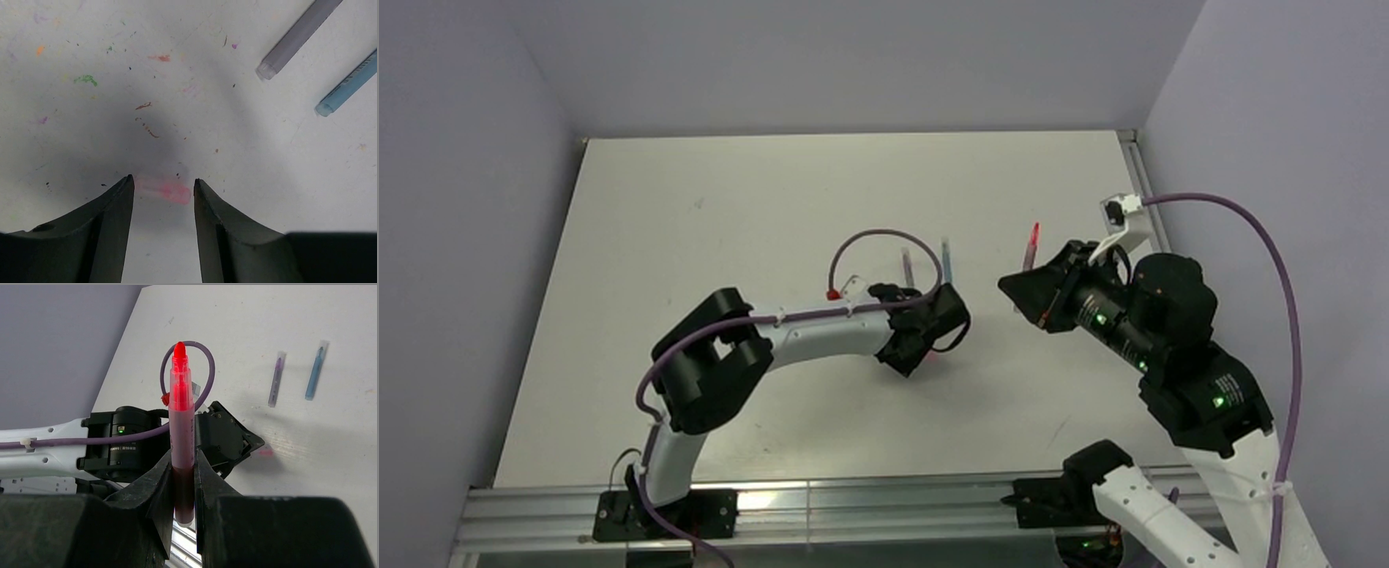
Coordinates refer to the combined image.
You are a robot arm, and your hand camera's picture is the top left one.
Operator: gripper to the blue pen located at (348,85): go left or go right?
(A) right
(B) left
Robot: (A)
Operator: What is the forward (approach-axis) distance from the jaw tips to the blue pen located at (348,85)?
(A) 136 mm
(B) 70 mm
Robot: (B)
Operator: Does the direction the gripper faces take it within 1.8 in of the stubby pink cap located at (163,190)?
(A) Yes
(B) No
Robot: (A)
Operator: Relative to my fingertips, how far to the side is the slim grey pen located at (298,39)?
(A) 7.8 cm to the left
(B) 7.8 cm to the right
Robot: (B)
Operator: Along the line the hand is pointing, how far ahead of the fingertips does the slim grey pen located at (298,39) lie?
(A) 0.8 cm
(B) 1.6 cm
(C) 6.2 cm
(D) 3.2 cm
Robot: (C)
